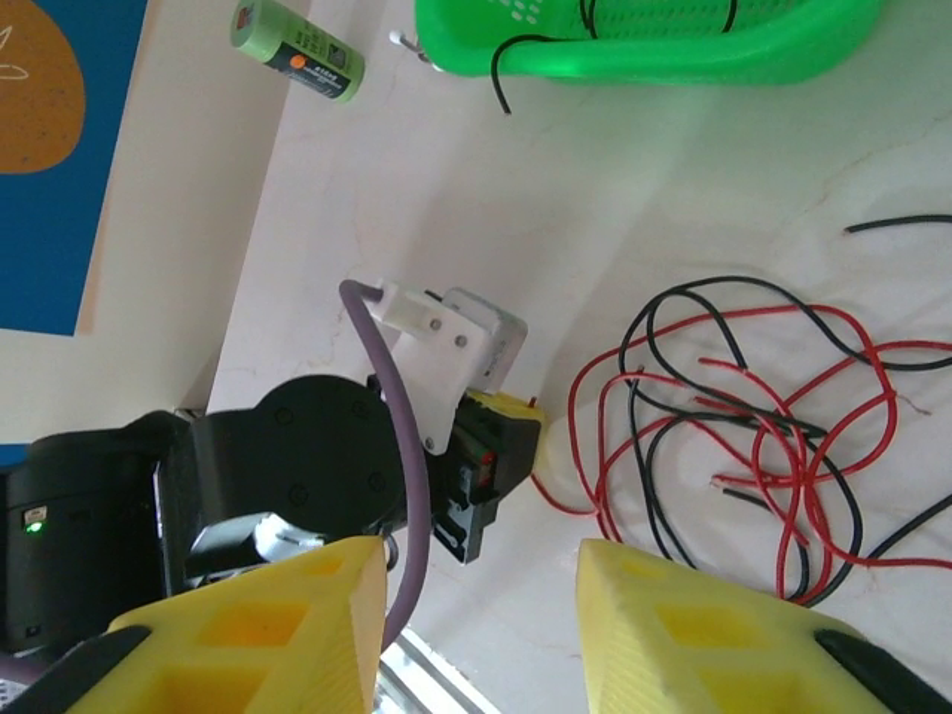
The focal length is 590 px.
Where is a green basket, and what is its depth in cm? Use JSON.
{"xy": [759, 55], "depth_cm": 22.2}
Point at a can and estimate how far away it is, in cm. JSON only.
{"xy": [269, 30], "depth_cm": 47.7}
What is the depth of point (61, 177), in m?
0.571
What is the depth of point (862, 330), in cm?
26.6
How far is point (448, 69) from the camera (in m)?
0.333
